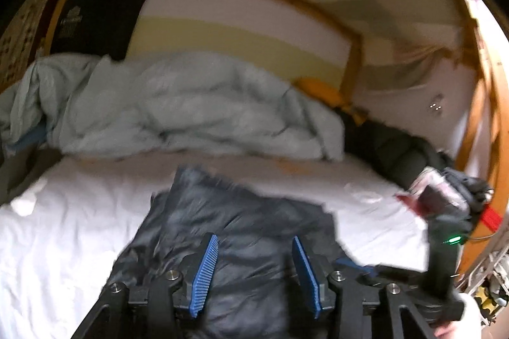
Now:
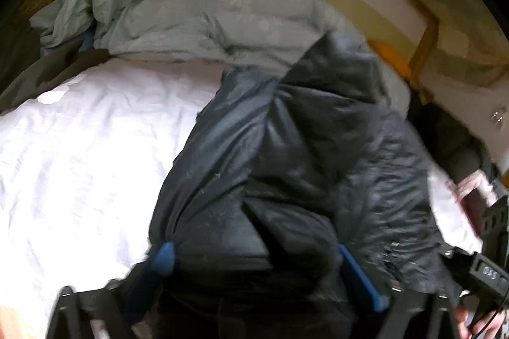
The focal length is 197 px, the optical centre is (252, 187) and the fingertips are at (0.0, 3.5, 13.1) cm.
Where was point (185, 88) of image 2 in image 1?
[127, 194]
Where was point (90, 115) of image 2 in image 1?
[62, 234]
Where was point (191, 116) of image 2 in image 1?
[136, 224]
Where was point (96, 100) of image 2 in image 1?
[61, 216]
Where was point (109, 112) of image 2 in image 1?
[76, 231]
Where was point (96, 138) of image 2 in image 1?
[73, 258]
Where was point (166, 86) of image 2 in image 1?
[113, 195]
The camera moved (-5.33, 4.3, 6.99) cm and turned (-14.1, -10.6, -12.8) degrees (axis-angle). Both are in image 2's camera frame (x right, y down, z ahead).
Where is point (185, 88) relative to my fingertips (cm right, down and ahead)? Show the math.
Match in image 1: (127, 194)
Lens distortion: too large to triangulate
Depth ≈ 26.6 cm
Right of the camera ≈ -10.6 cm
Down from the camera ≈ -15.5 cm
Offset = (right, down, depth) - fingertips = (-10.6, -15.5, 26.6) - (0.0, 3.5, 13.1) = (-10.6, -19.0, 13.5) cm
Would closing now pinch that exact spot? no
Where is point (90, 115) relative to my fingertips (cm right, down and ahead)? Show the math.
Match in image 1: (62, 234)
Lens distortion: too large to triangulate
Depth ≈ 16.1 cm
Right of the camera ≈ -19.1 cm
Down from the camera ≈ -8.5 cm
Offset = (right, down, depth) - fingertips = (-19.1, -8.5, 16.1) - (0.0, 3.5, 13.1) = (-19.1, -12.0, 3.0) cm
Would closing now pinch that exact spot? no
